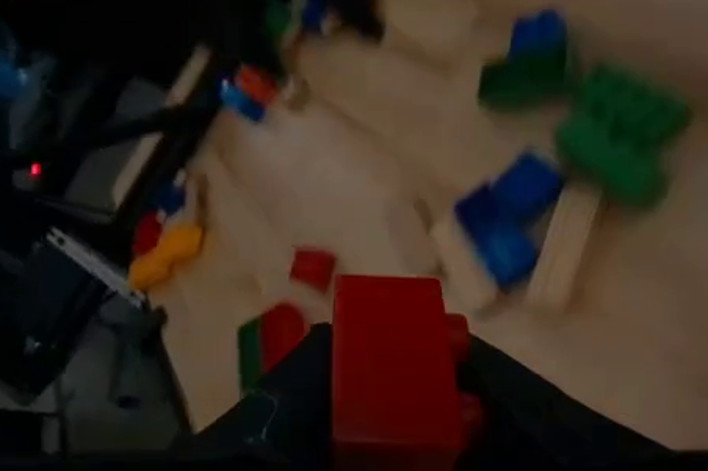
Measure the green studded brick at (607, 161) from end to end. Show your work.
Physical size ≈ 6.8 cm
Edges: (556, 131), (662, 194)
Size in the image = √((662 − 556)² + (194 − 131)²) = 123 px
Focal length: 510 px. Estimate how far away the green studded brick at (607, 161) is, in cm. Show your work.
Distance = focal length × physical size / size in the image = 510 × 6.8 / 123 = 28.2 cm
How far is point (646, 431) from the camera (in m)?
0.258
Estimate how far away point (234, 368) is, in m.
0.494
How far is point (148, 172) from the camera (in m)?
0.731
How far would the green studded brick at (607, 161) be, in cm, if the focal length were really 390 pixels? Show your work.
Distance = focal length × physical size / size in the image = 390 × 6.8 / 123 = 21.6 cm
